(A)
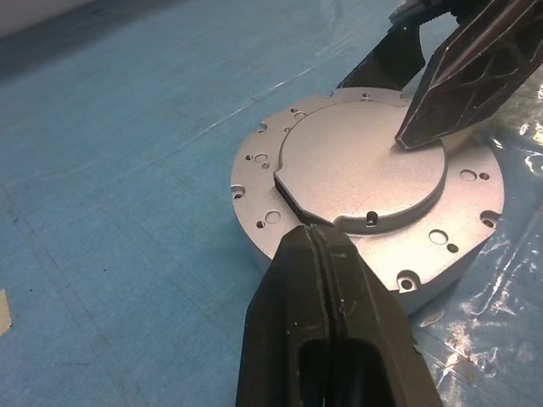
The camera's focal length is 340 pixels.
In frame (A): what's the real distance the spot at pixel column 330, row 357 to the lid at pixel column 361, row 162 7.3 centimeters
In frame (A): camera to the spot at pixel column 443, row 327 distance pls 11.8 centimeters
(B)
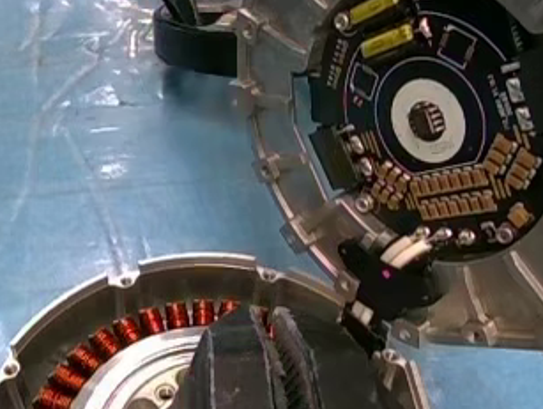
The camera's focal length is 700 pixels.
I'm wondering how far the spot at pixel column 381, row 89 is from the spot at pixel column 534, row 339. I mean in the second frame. 5.3 centimeters
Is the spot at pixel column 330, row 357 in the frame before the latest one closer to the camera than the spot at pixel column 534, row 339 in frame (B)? yes
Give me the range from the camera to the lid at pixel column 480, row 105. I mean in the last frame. 12.4 centimeters
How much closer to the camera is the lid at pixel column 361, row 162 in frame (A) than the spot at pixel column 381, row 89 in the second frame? 2.2 centimeters
